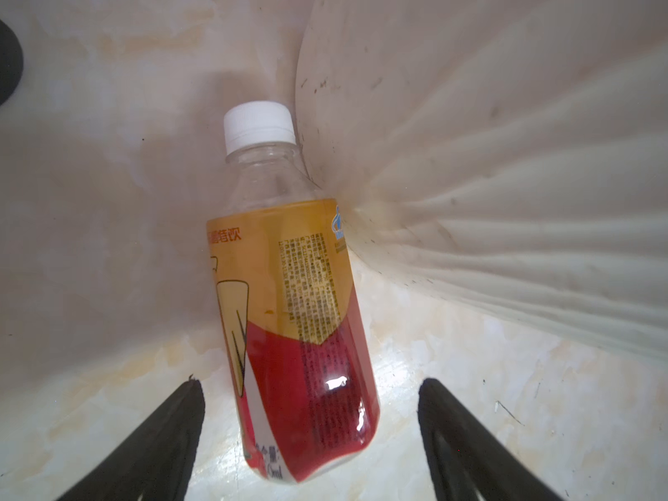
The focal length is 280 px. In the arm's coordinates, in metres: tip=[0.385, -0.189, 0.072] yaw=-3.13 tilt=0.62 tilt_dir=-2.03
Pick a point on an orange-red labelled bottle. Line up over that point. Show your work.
Orange-red labelled bottle: at (284, 304)
Where the gripper would land: (306, 399)
Offset right in the image ≈ -0.008 m
Offset up in the image ≈ 0.030 m
Image right, in the arm's axes = (cos(yaw), sin(yaw)) = (cos(-3.13), sin(-3.13)) = (-1.000, -0.012)
Image up, in the arm's axes = (-sin(yaw), cos(yaw)) = (0.012, -1.000)
Move = offset right × image right + offset up × image up = -0.008 × (-1.000, -0.012) + 0.030 × (0.012, -1.000) = (0.008, -0.030) m
New position = tip + move = (0.385, -0.189) + (0.008, -0.030) = (0.393, -0.219) m
Length of the move = √(0.008² + (-0.030)²) = 0.031 m
Lined up to begin with (within 0.02 m)? 0.031 ≥ 0.02, so no
